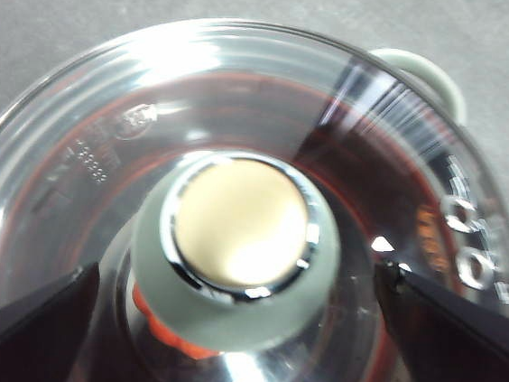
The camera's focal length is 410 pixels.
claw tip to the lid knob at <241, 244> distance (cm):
1.7
